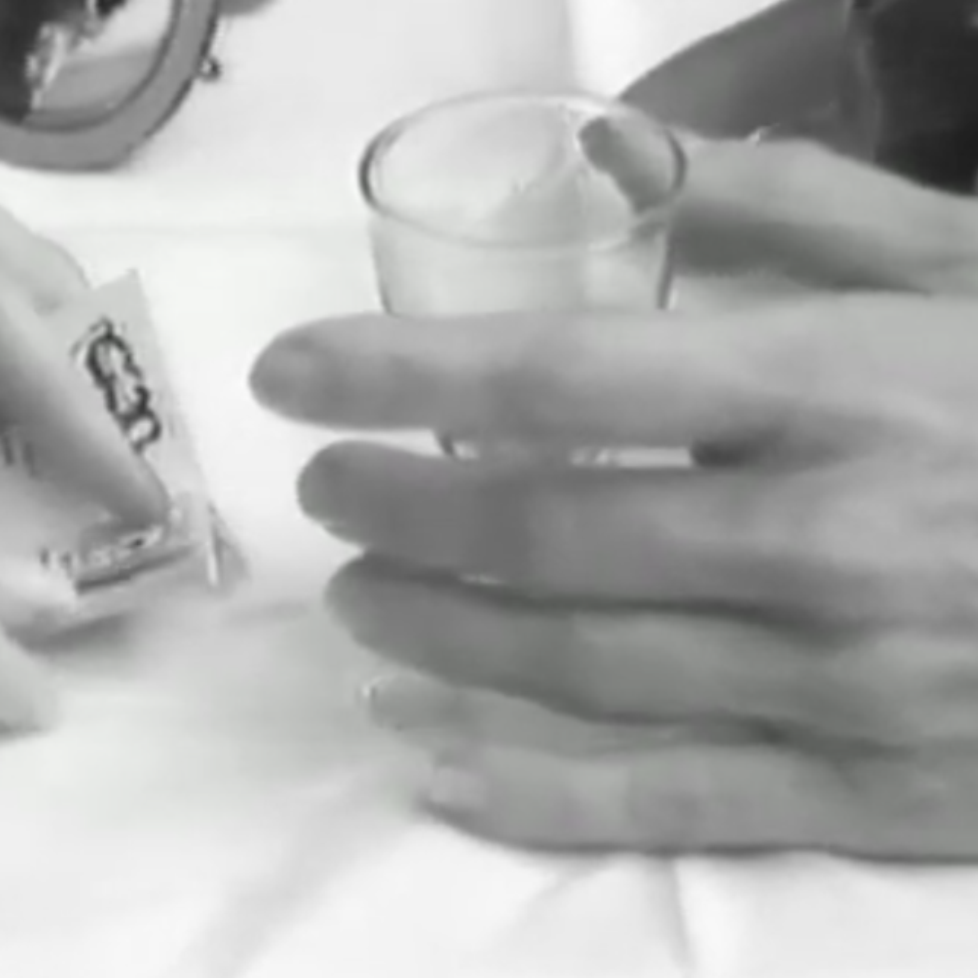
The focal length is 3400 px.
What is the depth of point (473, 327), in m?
0.512
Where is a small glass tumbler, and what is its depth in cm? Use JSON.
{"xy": [509, 257], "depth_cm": 51.6}
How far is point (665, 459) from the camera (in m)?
0.512
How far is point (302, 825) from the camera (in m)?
0.520
